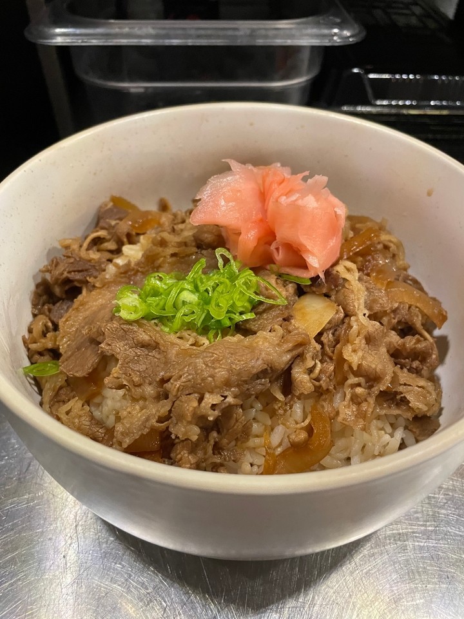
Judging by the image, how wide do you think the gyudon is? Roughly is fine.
140 mm
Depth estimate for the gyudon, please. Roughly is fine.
245 mm
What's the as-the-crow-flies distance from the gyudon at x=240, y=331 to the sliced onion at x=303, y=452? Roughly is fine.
46 mm
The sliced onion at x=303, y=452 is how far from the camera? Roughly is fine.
234 mm
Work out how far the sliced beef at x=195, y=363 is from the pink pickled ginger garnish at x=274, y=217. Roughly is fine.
71 mm
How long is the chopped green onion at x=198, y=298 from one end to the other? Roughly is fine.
56 mm
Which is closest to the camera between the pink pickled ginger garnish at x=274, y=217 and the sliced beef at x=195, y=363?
The sliced beef
